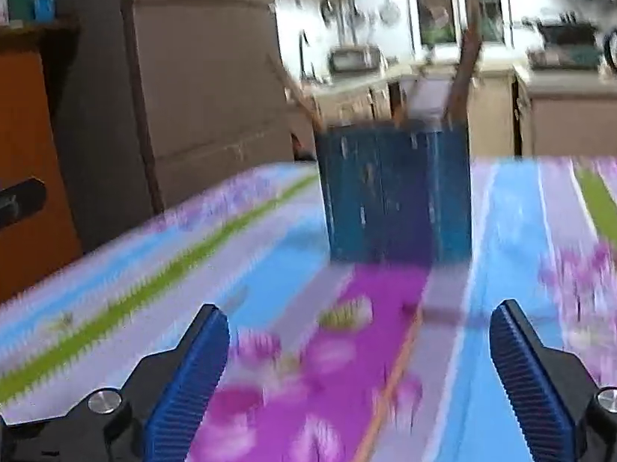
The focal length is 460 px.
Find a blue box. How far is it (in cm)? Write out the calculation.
Position in the image: (397, 193)
Edge pixels: (324, 198), (470, 191)
Size in pixels = √((470 − 324)² + (198 − 191)²) = 146 px
Real size ≈ 14.1 cm
Distance = focal length × real size / size in pixels = 460 × 14.1 / 146 = 44.4 cm
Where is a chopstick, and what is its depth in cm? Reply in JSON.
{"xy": [367, 439], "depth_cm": 23.2}
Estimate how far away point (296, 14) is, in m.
2.79
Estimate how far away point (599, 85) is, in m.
1.43
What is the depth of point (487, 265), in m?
0.42
